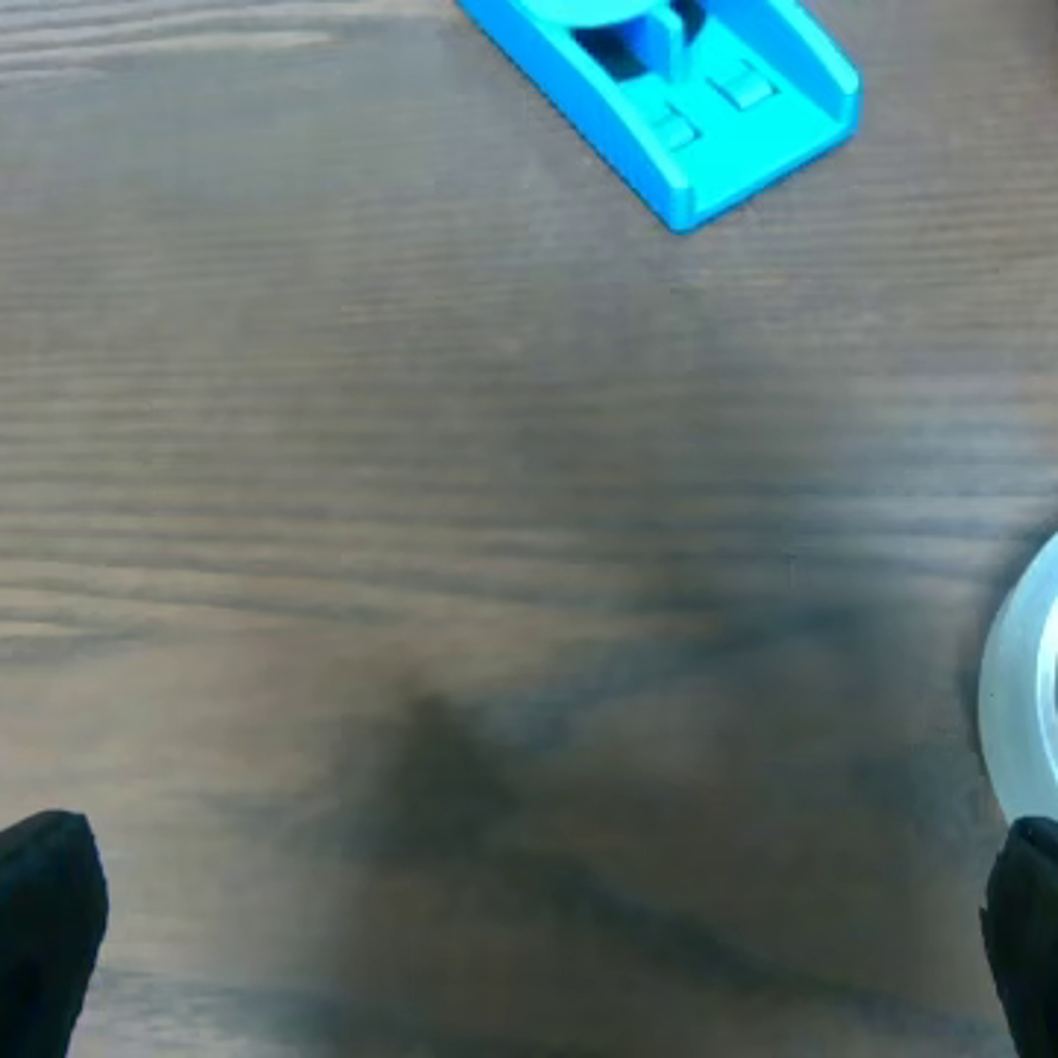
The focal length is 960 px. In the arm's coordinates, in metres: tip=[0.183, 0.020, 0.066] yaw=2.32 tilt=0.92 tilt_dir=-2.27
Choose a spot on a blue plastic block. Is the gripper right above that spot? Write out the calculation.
Blue plastic block: at (709, 86)
Spot straight below the gripper: (597, 919)
Error right in the image ≈ 0.031 m
Error up in the image ≈ 0.184 m
Image right, in the arm's axes = (cos(yaw), sin(yaw)) = (cos(2.32), sin(2.32)) = (-0.681, 0.732)
Image up, in the arm's axes = (-sin(yaw), cos(yaw)) = (-0.732, -0.681)
Move = error right × image right + error up × image up = 0.031 × (-0.681, 0.732) + 0.184 × (-0.732, -0.681) = (-0.156, -0.103) m
Target = tip + move = (0.183, 0.020) + (-0.156, -0.103) = (0.027, -0.083) m
Length of the move = √((-0.156)² + (-0.103)²) = 0.187 m
Lined up (within 0.02 m)? 0.187 ≥ 0.02, so no
